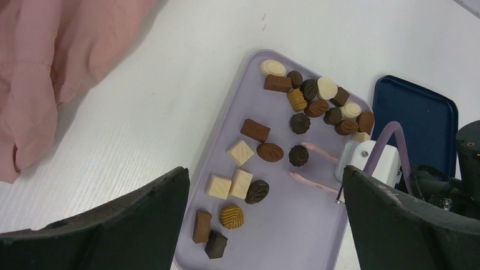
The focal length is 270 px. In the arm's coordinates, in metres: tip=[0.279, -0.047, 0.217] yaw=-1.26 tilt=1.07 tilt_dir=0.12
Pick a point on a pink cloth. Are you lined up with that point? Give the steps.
Pink cloth: at (68, 26)
Spot straight below the gripper: (214, 176)
Error right in the picture ≈ -0.159 m
Error up in the picture ≈ 0.153 m
Picture right, in the arm's axes = (cos(yaw), sin(yaw)) = (cos(-1.26), sin(-1.26)) = (0.306, -0.952)
Picture up, in the arm's axes = (-sin(yaw), cos(yaw)) = (0.952, 0.306)
Move = error right × picture right + error up × picture up = -0.159 × (0.306, -0.952) + 0.153 × (0.952, 0.306) = (0.097, 0.198) m
Goal = tip + move = (0.279, -0.047) + (0.097, 0.198) = (0.376, 0.151) m
Distance to move = √(0.097² + 0.198²) = 0.220 m
Lined up (within 0.02 m)? 0.220 ≥ 0.02, so no
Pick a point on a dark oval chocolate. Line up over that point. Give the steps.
Dark oval chocolate: at (270, 153)
Spot straight below the gripper: (214, 176)
Error right in the picture ≈ 0.072 m
Error up in the picture ≈ 0.031 m
Picture right, in the arm's axes = (cos(yaw), sin(yaw)) = (cos(-1.26), sin(-1.26)) = (0.306, -0.952)
Picture up, in the arm's axes = (-sin(yaw), cos(yaw)) = (0.952, 0.306)
Move = error right × picture right + error up × picture up = 0.072 × (0.306, -0.952) + 0.031 × (0.952, 0.306) = (0.052, -0.059) m
Goal = tip + move = (0.279, -0.047) + (0.052, -0.059) = (0.331, -0.106) m
Distance to move = √(0.052² + (-0.059)²) = 0.079 m
Lined up already (within 0.02 m)? 0.079 ≥ 0.02, so no
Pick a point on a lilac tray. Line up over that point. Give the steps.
Lilac tray: at (283, 246)
Spot straight below the gripper: (214, 176)
Error right in the picture ≈ 0.095 m
Error up in the picture ≈ -0.094 m
Picture right, in the arm's axes = (cos(yaw), sin(yaw)) = (cos(-1.26), sin(-1.26)) = (0.306, -0.952)
Picture up, in the arm's axes = (-sin(yaw), cos(yaw)) = (0.952, 0.306)
Move = error right × picture right + error up × picture up = 0.095 × (0.306, -0.952) + (-0.094) × (0.952, 0.306) = (-0.060, -0.119) m
Goal = tip + move = (0.279, -0.047) + (-0.060, -0.119) = (0.219, -0.166) m
Distance to move = √((-0.060)² + (-0.119)²) = 0.133 m
Lined up already (within 0.02 m)? 0.133 ≥ 0.02, so no
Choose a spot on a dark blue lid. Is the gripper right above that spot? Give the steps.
Dark blue lid: at (406, 103)
Spot straight below the gripper: (214, 176)
Error right in the picture ≈ 0.327 m
Error up in the picture ≈ 0.125 m
Picture right, in the arm's axes = (cos(yaw), sin(yaw)) = (cos(-1.26), sin(-1.26)) = (0.306, -0.952)
Picture up, in the arm's axes = (-sin(yaw), cos(yaw)) = (0.952, 0.306)
Move = error right × picture right + error up × picture up = 0.327 × (0.306, -0.952) + 0.125 × (0.952, 0.306) = (0.219, -0.273) m
Goal = tip + move = (0.279, -0.047) + (0.219, -0.273) = (0.498, -0.320) m
Distance to move = √(0.219² + (-0.273)²) = 0.350 m
Lined up (within 0.02 m)? 0.350 ≥ 0.02, so no
